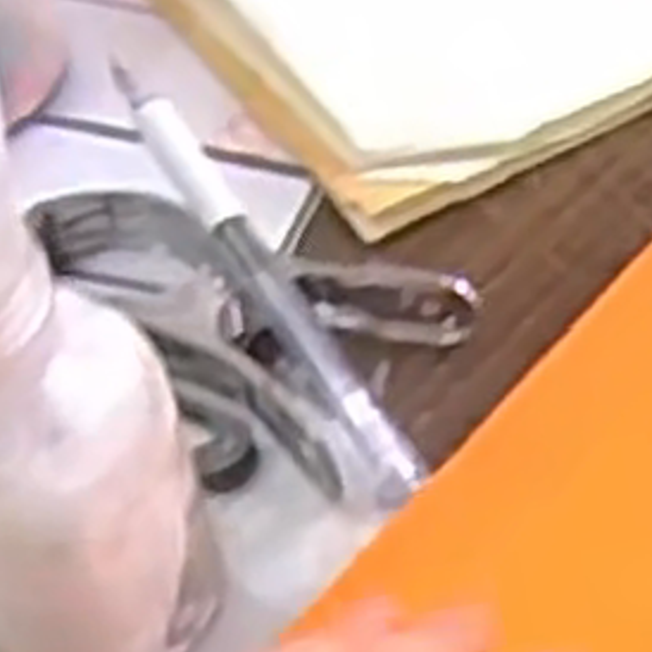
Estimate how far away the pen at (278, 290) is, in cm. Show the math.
Edge pixels: (117, 61), (404, 502)
True span across the line of sight: about 12.8 cm
Span in pixels = sqrt((404 - 117)^2 + (502 - 61)^2) = 526 px
Focal length: about 1740 px
Distance from the camera = focal length * true span / span in pixels = 1740 * 12.8 / 526 = 42.3 cm
